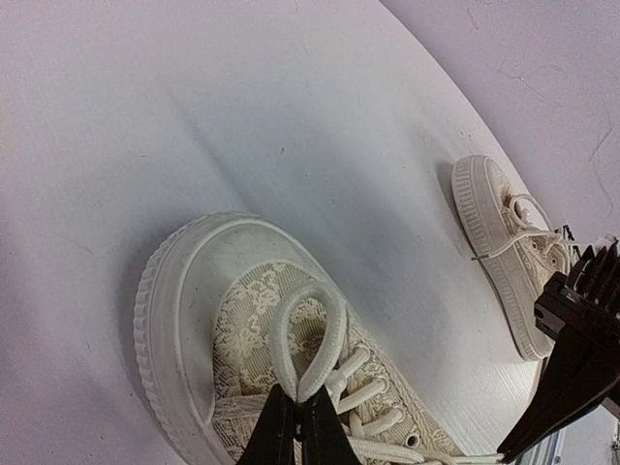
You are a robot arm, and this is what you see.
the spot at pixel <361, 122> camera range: 11.6 in.
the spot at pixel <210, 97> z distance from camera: 8.4 in.
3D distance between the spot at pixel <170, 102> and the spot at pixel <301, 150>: 3.9 in.
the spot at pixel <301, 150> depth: 9.3 in.
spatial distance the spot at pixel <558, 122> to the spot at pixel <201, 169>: 24.6 in.
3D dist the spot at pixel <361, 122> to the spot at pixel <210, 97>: 5.7 in.
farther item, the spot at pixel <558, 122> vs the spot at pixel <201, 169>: The spot at pixel <558, 122>.
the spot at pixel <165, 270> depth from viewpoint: 4.5 in.
